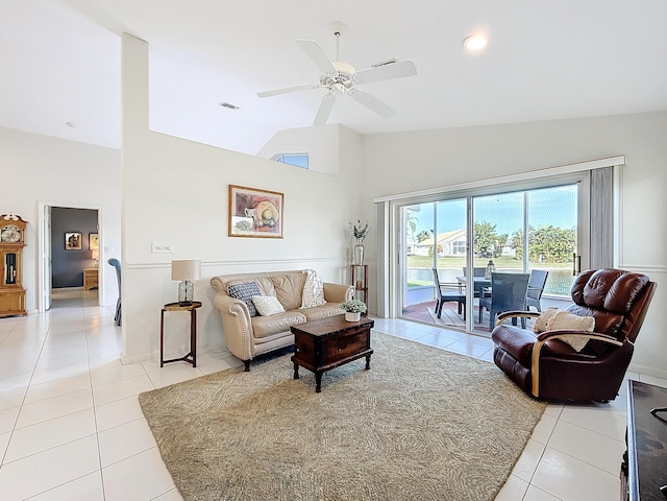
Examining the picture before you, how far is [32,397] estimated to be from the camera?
2.52 m

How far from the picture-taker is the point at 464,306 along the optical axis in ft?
16.5

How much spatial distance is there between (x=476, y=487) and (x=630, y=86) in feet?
12.0

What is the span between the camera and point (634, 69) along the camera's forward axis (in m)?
2.58

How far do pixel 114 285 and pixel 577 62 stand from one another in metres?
8.41

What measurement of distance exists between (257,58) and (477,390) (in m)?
4.15

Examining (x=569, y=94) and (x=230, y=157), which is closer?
(x=569, y=94)

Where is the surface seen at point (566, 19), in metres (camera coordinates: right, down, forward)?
(1.72, -1.70, 2.20)

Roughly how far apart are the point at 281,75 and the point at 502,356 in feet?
13.4

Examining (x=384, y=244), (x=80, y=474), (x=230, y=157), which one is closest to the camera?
(x=80, y=474)

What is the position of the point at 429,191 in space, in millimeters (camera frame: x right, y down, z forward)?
(1559, -952, 4828)

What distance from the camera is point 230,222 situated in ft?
13.5

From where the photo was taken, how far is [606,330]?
2.54 meters

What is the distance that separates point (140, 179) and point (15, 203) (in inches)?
172

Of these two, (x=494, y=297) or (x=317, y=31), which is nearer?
(x=317, y=31)

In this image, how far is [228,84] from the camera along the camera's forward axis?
4180mm

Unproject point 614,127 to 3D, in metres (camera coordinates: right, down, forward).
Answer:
(3.09, -1.35, 3.28)

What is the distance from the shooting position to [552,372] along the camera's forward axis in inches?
97.6

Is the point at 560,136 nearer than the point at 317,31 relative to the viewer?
No

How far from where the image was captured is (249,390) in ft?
8.82

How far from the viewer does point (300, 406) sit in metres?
2.43

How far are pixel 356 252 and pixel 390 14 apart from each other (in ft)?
12.5

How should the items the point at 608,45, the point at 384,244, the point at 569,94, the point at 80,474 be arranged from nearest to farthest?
the point at 80,474
the point at 608,45
the point at 569,94
the point at 384,244
